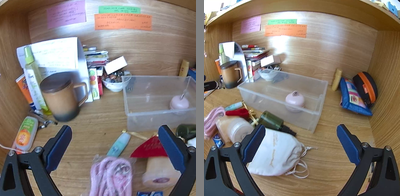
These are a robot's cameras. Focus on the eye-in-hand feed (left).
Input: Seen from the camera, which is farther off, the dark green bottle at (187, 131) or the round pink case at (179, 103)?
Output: The round pink case is deeper.
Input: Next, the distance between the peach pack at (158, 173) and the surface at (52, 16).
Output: Looks like 0.509 m.
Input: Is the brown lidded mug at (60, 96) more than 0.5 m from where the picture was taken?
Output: no
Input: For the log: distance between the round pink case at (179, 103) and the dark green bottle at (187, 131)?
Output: About 0.104 m apart.
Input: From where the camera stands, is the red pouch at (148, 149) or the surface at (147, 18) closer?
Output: The red pouch at (148, 149), I think.
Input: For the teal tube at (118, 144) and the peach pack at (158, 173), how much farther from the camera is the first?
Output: Looks like 0.101 m.
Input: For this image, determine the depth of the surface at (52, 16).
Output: Maybe 0.292 m.
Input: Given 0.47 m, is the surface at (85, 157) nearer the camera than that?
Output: yes
